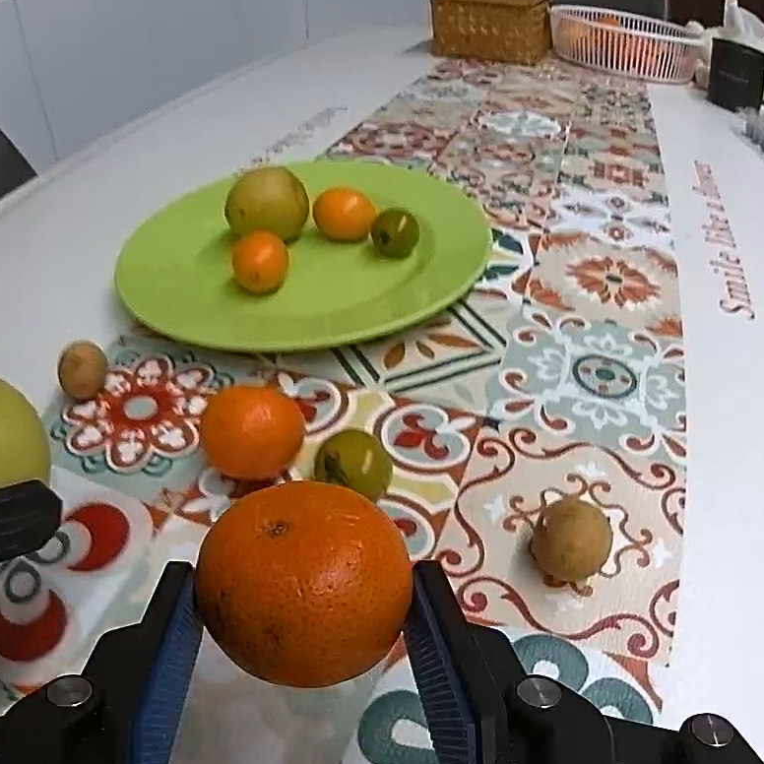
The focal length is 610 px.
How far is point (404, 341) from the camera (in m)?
0.294
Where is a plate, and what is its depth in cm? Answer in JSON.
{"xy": [340, 293], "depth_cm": 32.1}
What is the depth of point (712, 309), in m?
0.291
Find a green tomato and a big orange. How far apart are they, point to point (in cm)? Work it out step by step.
Green tomato: pixel (350, 458), depth ≈ 21.1 cm
Big orange: pixel (301, 573), depth ≈ 9.8 cm
Difference in the image plane ≈ 2.0 cm
Depth difference = 21.1 − 9.8 = 11.3 cm
Total distance = √(difference in the image plane² + depth difference²) = √(2.0² + 11.3²) = 11.5 cm
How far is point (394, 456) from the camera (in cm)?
24.3
